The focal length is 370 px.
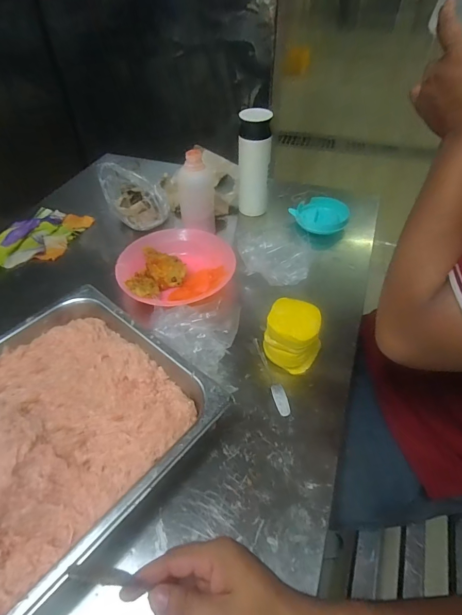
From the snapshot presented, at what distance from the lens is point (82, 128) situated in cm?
195.8

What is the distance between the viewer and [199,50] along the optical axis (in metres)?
2.41

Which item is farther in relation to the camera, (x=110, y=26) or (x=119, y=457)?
(x=110, y=26)

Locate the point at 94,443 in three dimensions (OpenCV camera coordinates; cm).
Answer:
(-16.9, 16.8, 46.1)

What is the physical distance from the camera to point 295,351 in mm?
542

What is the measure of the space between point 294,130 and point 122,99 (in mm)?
1027

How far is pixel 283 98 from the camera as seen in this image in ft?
5.79

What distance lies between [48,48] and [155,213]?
146.5cm

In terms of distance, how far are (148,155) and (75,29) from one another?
72.5cm

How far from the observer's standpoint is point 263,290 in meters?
0.71

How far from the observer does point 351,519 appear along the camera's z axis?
0.53m

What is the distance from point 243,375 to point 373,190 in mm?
1627

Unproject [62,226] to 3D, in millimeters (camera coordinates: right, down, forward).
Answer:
(-374, -180, 826)

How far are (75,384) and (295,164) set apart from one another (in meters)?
1.80

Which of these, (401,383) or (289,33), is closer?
(401,383)

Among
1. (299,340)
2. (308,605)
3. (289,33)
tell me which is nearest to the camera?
(308,605)

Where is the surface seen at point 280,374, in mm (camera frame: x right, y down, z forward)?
(76, 103, 571)

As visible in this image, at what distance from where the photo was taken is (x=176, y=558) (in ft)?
0.94

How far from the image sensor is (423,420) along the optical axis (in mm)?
543

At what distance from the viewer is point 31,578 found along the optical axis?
0.38 meters

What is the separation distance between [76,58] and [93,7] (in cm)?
26.7

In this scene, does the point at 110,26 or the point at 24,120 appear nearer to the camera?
the point at 24,120

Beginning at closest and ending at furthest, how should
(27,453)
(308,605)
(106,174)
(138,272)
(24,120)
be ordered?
(308,605) → (27,453) → (138,272) → (106,174) → (24,120)
